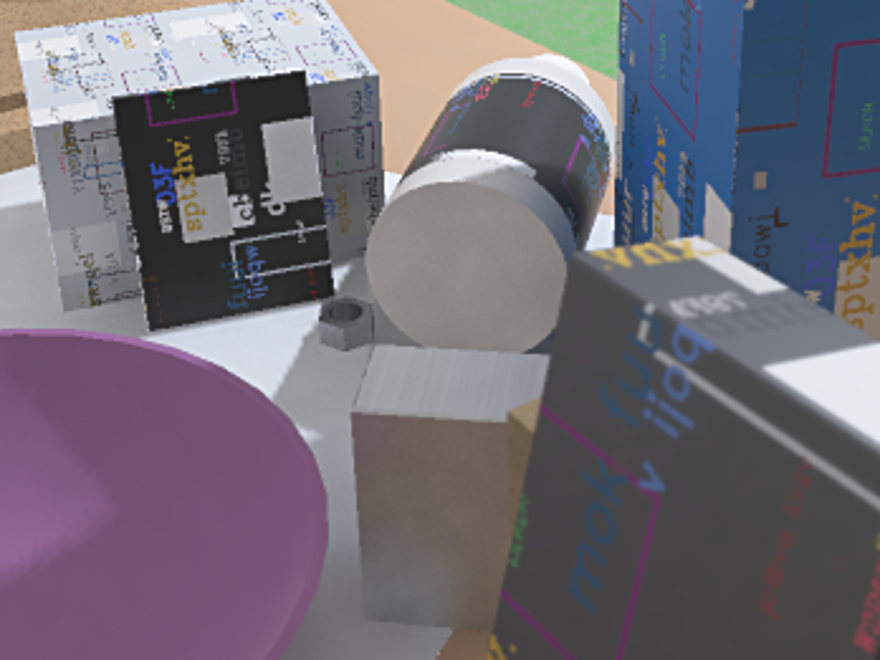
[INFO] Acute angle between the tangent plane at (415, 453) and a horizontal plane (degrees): 90 deg
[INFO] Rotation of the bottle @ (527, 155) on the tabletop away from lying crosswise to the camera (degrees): 75 deg
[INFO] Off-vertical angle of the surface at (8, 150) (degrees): 0 deg
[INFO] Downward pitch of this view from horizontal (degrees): 33 deg
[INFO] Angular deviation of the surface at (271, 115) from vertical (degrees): 16 deg
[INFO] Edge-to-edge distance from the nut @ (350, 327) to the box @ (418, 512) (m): 0.090 metres
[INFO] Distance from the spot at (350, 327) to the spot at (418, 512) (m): 0.123 metres
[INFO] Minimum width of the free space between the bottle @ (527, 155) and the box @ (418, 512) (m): 0.082 metres
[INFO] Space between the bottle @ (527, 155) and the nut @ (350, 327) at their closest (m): 0.007 metres
